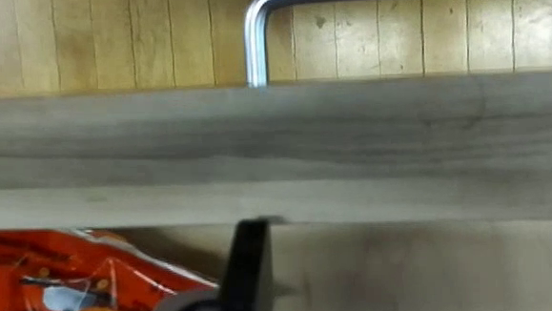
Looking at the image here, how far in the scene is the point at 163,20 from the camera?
1.016 meters

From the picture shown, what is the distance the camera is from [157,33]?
3.343 ft

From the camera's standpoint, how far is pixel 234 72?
99.7cm

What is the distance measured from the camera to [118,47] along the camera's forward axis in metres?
1.032

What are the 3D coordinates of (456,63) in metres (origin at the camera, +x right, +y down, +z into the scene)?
(0.245, -0.125, 0.937)

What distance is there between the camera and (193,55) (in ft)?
3.310

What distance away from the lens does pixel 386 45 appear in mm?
951

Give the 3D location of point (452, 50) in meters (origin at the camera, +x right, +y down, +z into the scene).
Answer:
(0.239, -0.143, 0.936)

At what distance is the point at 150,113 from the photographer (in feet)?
0.512

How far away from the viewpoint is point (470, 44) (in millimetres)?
931

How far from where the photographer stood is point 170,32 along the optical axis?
1.015 meters
